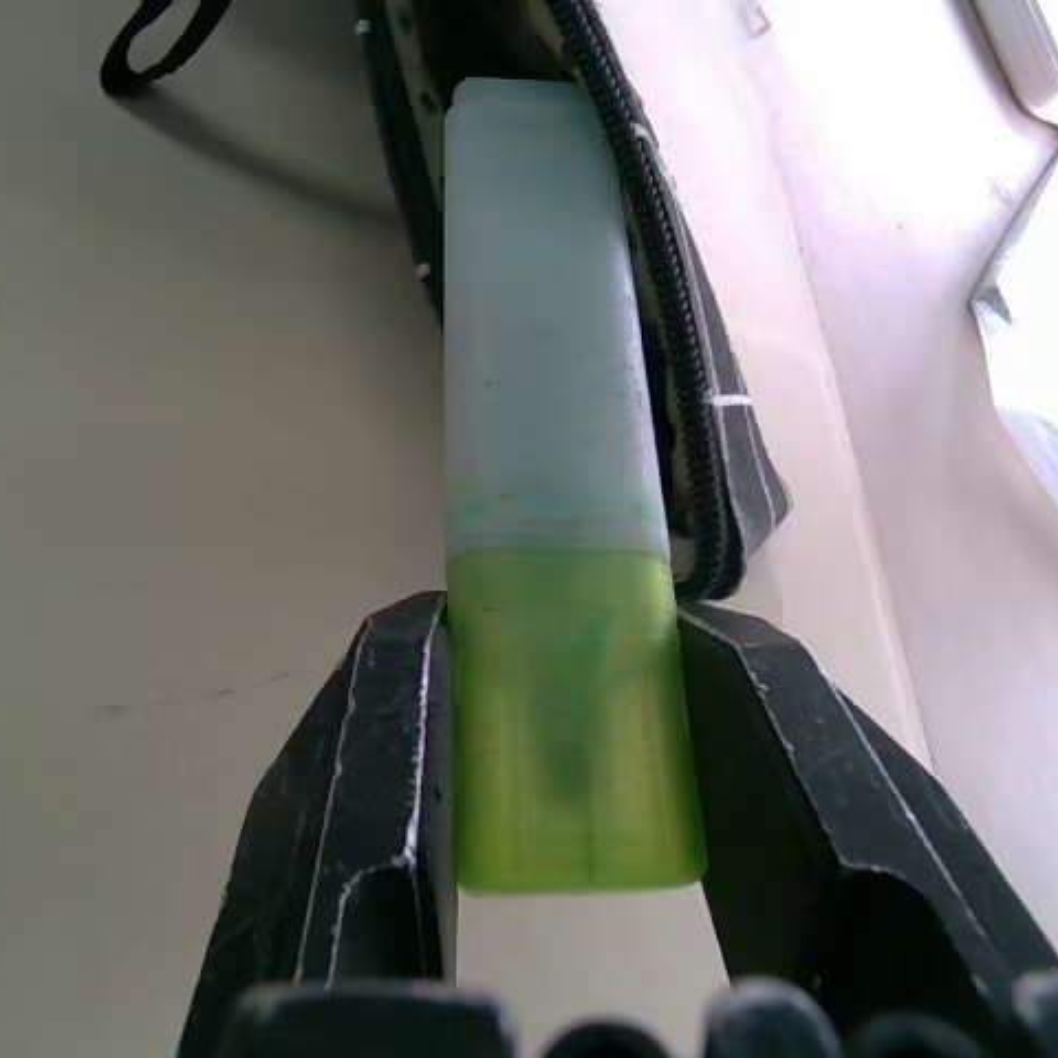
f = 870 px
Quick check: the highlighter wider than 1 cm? Yes
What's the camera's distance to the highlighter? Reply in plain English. I'd estimate 9.8 cm.
